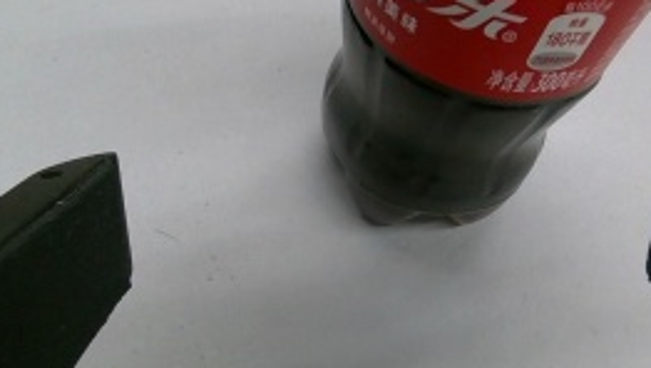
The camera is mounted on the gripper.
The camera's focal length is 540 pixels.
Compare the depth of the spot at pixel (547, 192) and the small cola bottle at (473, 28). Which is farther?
the spot at pixel (547, 192)

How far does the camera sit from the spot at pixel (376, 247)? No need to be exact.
~16 cm

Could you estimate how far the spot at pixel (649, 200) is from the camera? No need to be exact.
~18 cm

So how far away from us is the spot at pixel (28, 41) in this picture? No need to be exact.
~18 cm

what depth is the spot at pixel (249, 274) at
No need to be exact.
~15 cm

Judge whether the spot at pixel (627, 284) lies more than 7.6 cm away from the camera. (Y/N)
Y

